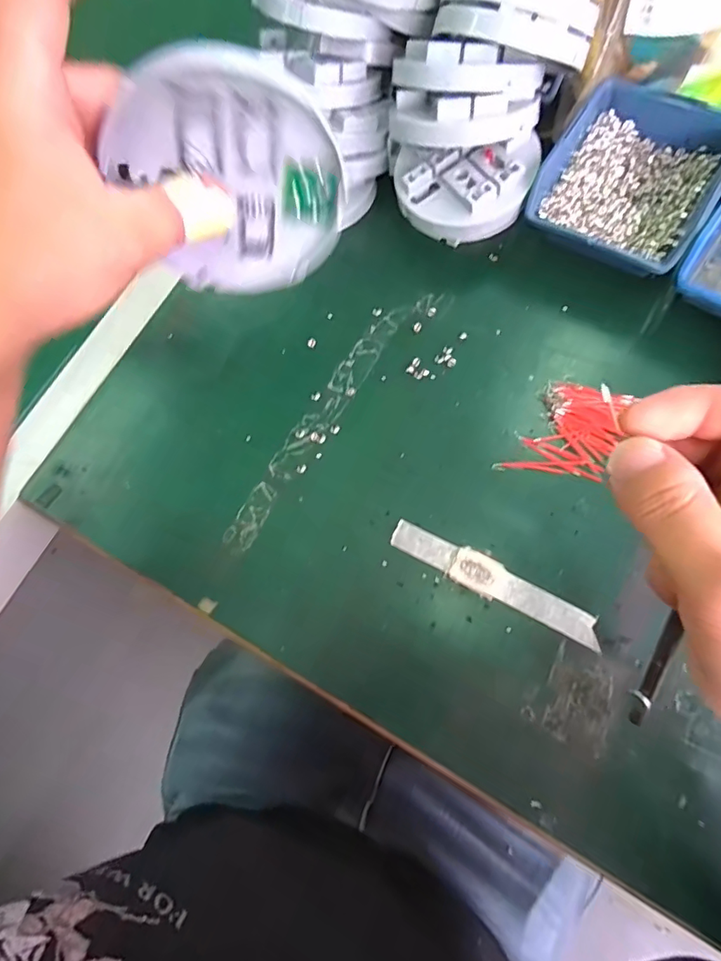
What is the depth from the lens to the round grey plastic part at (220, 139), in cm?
23.3
